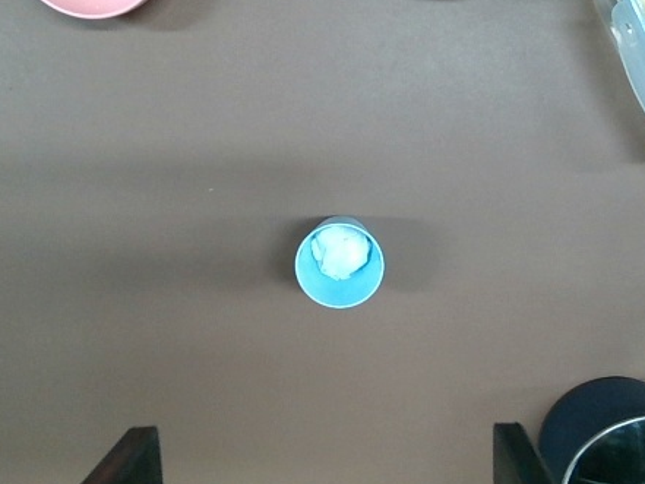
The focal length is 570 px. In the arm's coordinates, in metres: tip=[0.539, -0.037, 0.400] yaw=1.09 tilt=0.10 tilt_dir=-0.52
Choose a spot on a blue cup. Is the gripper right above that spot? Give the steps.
Blue cup: pixel (331, 293)
Spot straight below the gripper: (352, 199)
Offset right in the image: about -0.020 m
Offset up in the image: about -0.078 m
Image right, in the arm's axes = (cos(yaw), sin(yaw)) = (cos(1.09), sin(1.09)) = (0.462, 0.887)
Image up, in the arm's axes = (-sin(yaw), cos(yaw)) = (-0.887, 0.462)
Move = offset right * image right + offset up * image up = -0.020 * (0.462, 0.887) + (-0.078) * (-0.887, 0.462) = (0.060, -0.054) m
New position = tip + move = (0.539, -0.037) + (0.060, -0.054) = (0.599, -0.091) m
Distance to move = sqrt(0.060^2 + (-0.054)^2) = 0.081 m
Lined up (within 0.02 m)? 0.081 >= 0.02, so no
